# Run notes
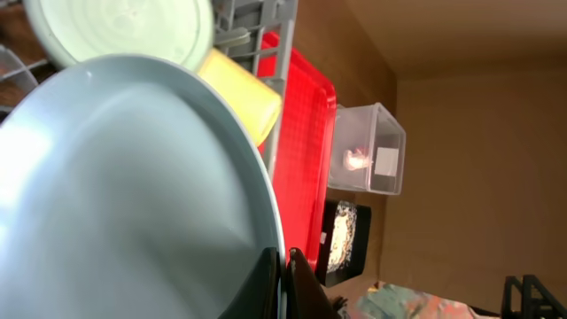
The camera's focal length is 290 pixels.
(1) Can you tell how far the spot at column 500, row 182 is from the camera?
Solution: 92.0 cm
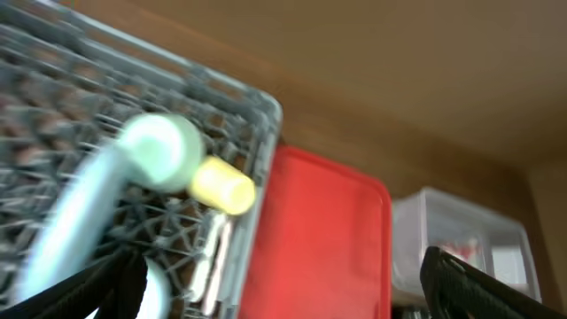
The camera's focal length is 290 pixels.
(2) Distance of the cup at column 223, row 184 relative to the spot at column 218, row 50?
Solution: 35.4 cm
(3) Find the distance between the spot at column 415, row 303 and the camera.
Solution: 57.7 cm
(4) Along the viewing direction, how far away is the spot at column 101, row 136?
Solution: 44.6 cm
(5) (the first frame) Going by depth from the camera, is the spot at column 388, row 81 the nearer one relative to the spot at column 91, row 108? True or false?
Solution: false
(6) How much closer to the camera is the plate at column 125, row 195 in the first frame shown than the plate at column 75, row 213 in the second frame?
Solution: 12.7 cm
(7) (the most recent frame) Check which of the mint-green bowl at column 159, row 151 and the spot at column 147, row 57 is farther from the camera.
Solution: the spot at column 147, row 57
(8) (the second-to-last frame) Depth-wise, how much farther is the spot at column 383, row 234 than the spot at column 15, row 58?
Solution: 92.5 cm
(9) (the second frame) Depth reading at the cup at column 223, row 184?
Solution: 39.0 cm
